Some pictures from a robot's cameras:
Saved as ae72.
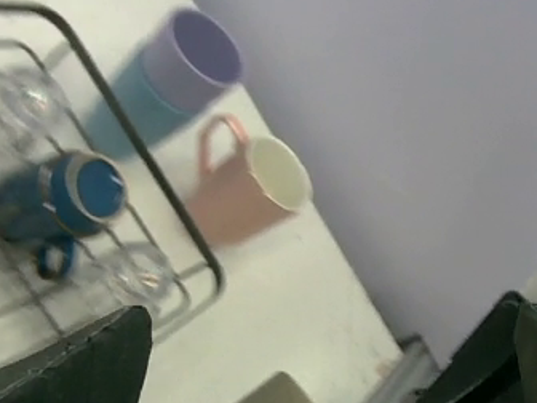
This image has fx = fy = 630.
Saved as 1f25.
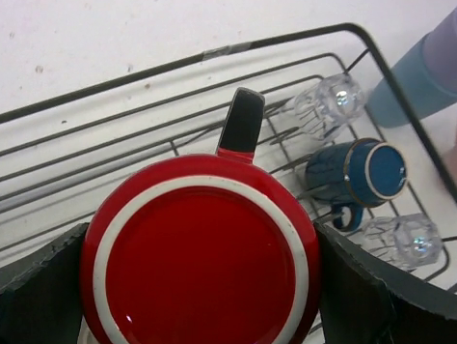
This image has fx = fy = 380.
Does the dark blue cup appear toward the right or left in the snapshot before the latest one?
Left
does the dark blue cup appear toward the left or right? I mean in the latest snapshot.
Right
